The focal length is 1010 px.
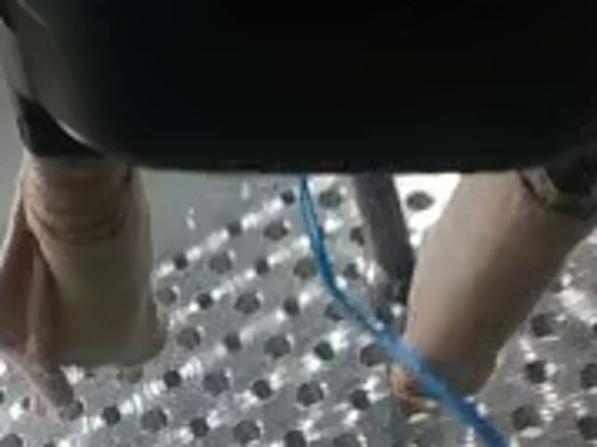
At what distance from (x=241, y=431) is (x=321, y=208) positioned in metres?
0.080

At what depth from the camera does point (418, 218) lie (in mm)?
301

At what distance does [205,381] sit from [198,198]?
0.245ft

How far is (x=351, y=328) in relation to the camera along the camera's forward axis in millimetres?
280

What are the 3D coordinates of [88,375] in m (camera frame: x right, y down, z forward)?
(-0.062, 0.045, 0.294)

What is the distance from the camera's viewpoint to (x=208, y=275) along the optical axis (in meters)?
0.309

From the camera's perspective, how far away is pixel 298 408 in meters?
0.267

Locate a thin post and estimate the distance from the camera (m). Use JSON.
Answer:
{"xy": [381, 231], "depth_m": 0.274}

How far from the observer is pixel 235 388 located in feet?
0.910

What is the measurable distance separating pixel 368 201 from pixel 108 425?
0.096 m

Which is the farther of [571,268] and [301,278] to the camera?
[301,278]

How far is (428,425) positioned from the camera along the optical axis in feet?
0.832

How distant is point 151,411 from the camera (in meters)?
0.280

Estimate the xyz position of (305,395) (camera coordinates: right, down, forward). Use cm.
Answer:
(0.2, 4.6, 27.0)

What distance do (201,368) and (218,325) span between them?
1.5cm

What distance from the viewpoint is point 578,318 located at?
0.863 feet

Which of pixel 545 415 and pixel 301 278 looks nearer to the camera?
pixel 545 415
